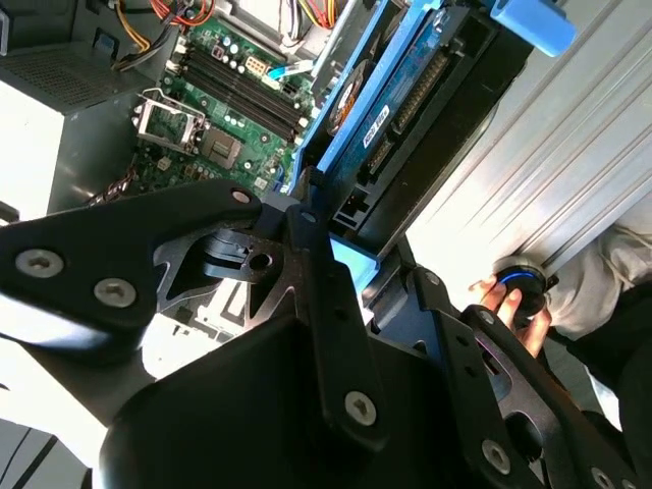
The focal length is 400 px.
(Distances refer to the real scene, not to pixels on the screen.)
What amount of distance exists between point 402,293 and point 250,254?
0.049 metres

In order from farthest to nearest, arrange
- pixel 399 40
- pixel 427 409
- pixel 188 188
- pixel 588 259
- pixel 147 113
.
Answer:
pixel 588 259, pixel 147 113, pixel 399 40, pixel 188 188, pixel 427 409

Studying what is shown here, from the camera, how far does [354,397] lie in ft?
0.219

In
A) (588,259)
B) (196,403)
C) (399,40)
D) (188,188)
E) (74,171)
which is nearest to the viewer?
(196,403)

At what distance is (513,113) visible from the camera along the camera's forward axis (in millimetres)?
418

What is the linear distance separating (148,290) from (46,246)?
0.060 feet

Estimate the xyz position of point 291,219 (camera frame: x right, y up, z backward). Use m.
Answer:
(-0.009, 0.006, -0.112)

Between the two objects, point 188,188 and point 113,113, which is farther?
point 113,113

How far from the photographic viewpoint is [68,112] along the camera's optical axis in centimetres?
32.3

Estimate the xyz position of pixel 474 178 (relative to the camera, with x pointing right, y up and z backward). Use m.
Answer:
(0.171, 0.073, -0.459)

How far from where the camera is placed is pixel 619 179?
434 mm

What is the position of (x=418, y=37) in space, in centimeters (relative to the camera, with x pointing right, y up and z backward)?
(2.8, 6.1, -12.0)

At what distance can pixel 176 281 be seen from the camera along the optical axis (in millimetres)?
102

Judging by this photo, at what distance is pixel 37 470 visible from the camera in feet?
3.557

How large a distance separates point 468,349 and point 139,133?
17.47 inches

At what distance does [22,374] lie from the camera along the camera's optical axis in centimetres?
6.4

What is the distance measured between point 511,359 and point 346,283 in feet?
0.165

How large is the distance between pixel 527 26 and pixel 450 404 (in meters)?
0.091

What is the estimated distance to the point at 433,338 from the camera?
0.097 m

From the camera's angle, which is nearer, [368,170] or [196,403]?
[196,403]

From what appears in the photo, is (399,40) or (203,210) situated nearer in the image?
(203,210)

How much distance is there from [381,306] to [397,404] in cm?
5.5

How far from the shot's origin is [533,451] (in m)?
0.093
